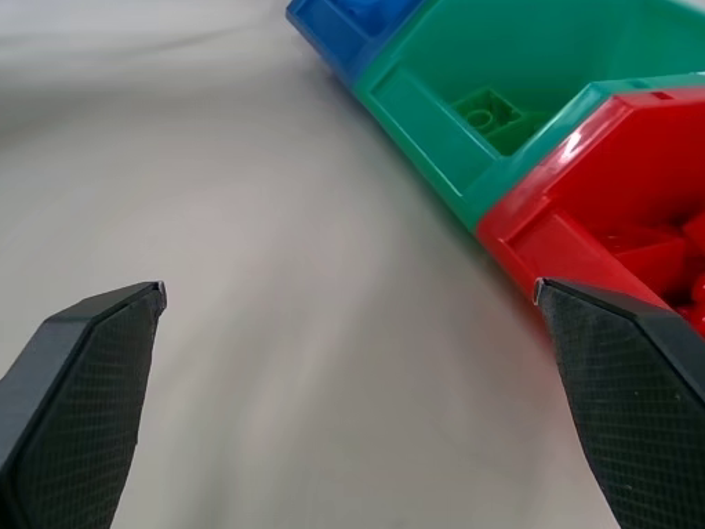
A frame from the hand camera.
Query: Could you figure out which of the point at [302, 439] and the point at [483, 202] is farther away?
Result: the point at [483, 202]
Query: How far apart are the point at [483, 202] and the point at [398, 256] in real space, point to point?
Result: 4.1 centimetres
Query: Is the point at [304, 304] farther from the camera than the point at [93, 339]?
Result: yes
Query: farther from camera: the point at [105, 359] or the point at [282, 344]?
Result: the point at [282, 344]
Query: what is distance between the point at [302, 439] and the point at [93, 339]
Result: 10.4 centimetres
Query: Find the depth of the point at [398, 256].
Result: 22.7 centimetres
